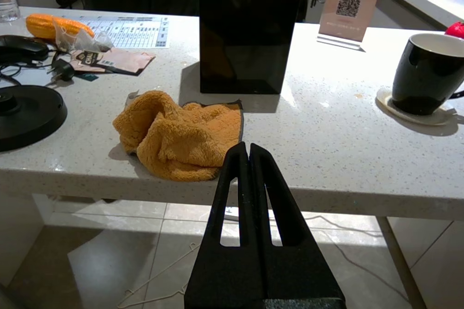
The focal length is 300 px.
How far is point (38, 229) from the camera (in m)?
1.37
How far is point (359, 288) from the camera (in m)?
1.19
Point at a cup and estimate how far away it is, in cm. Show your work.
Pixel: (431, 74)
Opposite edges: (432, 113), (452, 36)
Apparent size = sqrt((452 - 432)^2 + (113 - 36)^2) = 80 px
Real size: about 11.5 cm
Distance from the camera = focal length * real size / apparent size = 300 * 11.5 / 80 = 43.1 cm
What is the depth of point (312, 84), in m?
0.52
